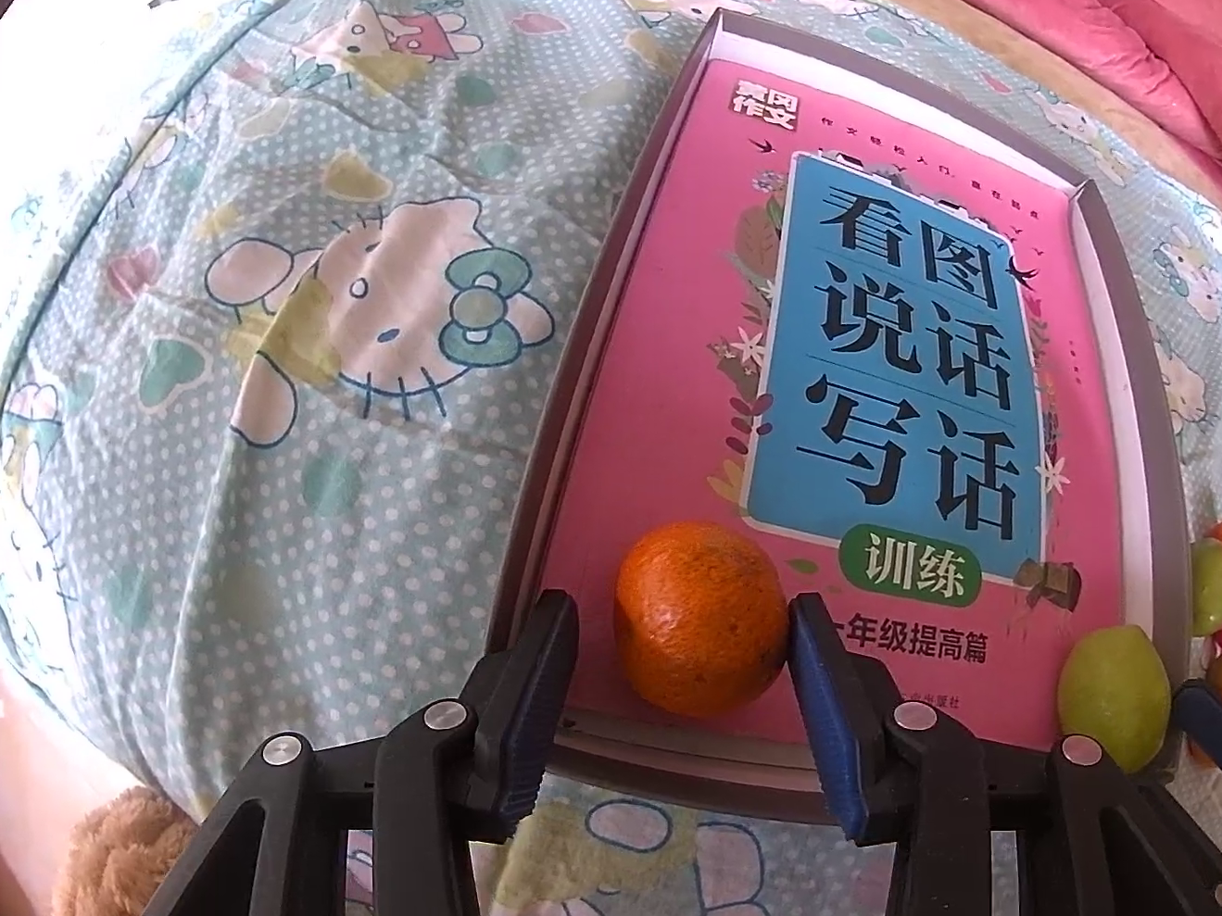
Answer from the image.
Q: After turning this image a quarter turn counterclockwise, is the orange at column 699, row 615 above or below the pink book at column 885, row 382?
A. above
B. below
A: B.
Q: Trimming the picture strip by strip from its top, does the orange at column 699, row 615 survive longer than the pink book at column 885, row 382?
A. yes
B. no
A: A.
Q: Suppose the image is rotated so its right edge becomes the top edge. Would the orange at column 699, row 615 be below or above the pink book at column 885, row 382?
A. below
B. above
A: A.
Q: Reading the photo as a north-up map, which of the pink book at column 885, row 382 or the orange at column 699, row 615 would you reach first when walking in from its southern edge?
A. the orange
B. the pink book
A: A.
